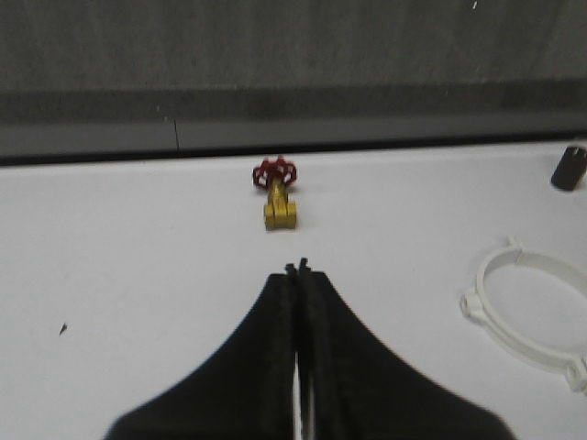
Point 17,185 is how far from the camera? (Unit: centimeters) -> Close to 51.9 centimeters.
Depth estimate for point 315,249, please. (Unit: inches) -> 18.3 inches.
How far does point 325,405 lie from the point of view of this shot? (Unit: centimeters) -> Estimated at 7.0 centimeters.
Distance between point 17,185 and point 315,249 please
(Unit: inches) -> About 13.8 inches apart.
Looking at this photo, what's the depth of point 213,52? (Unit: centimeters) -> It's 49.3 centimeters away.
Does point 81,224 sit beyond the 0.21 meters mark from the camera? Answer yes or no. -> Yes
